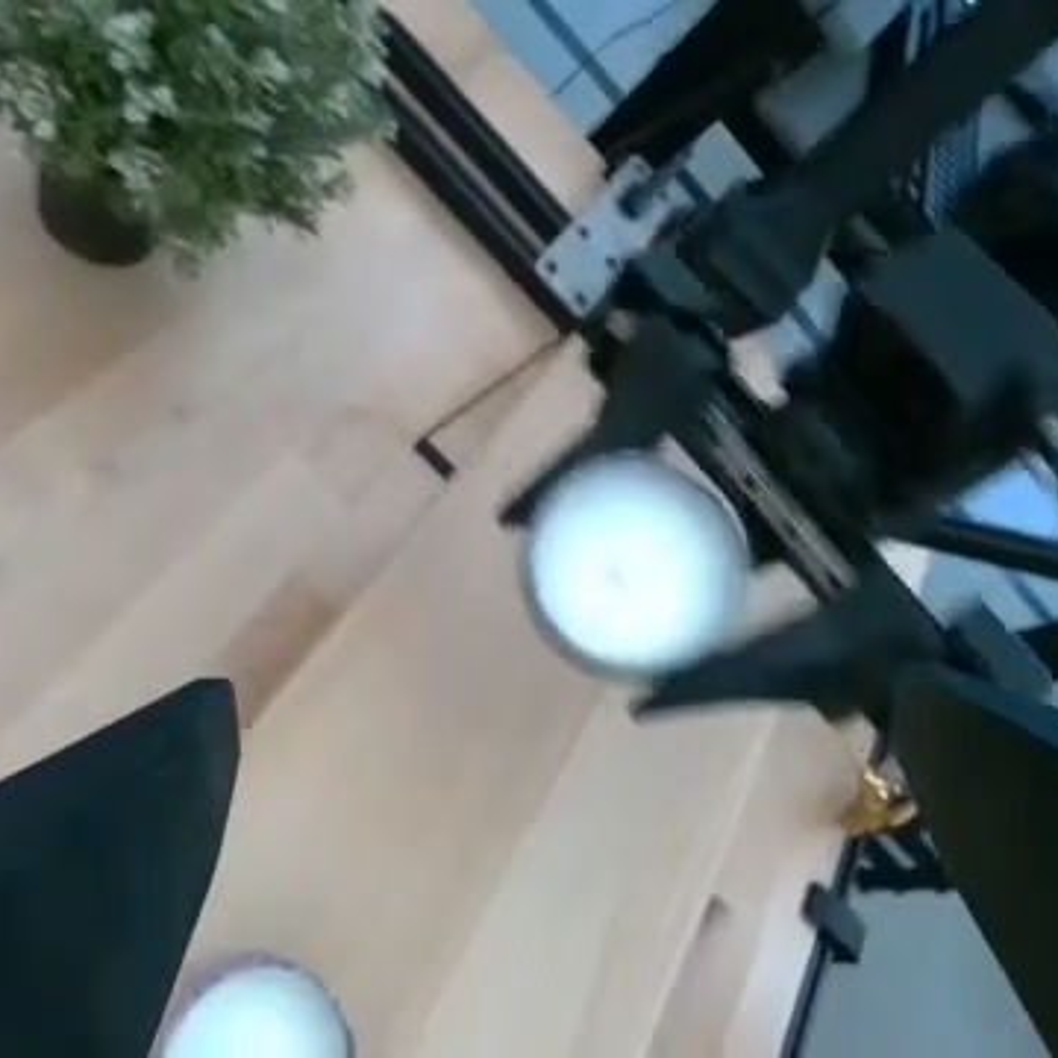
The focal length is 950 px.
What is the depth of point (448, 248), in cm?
65.3
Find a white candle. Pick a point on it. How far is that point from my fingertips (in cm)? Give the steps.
Where the fingertips would meet: pixel (559, 705), depth ≈ 11.0 cm
White candle: pixel (627, 559), depth ≈ 25.5 cm
Ahead = object depth - fingertip depth = 25.5 - 11.0 = 14.5 cm
Right of the fingertips ≈ 3.2 cm
Down from the fingertips ≈ -1.3 cm
Distance = √(ahead² + right² + down²) = √(14.5² + 3.2² + (-1.3)²) = 14.9 cm
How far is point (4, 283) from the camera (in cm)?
46.9
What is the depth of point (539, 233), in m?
0.689
